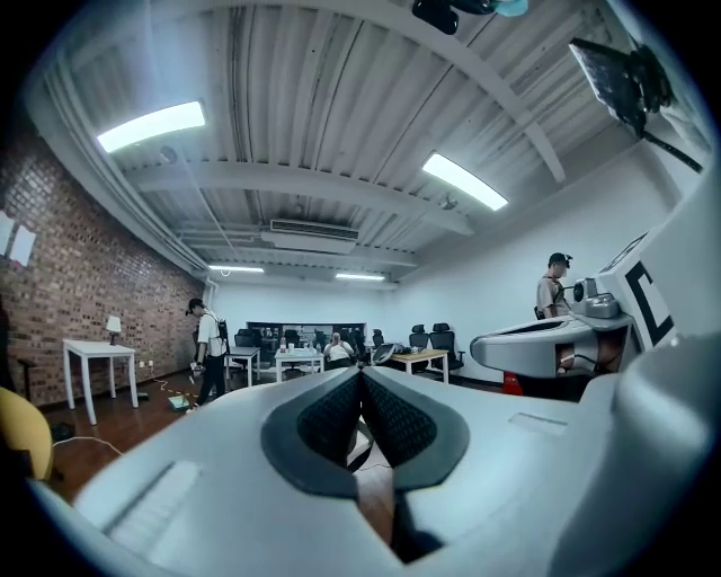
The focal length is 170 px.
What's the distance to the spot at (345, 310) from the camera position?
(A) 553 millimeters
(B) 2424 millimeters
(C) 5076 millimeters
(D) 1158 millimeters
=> C
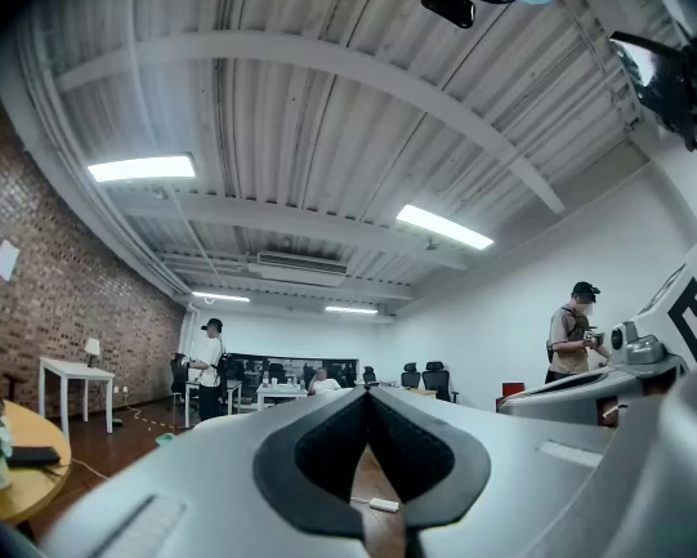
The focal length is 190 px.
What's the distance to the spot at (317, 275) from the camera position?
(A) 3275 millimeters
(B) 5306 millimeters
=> A
